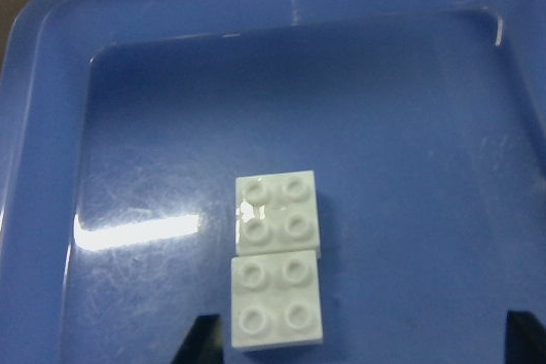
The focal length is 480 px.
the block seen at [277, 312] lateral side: left
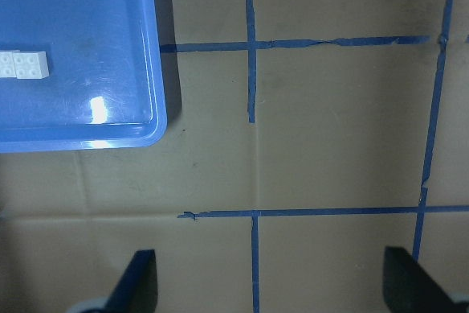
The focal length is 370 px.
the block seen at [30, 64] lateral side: left
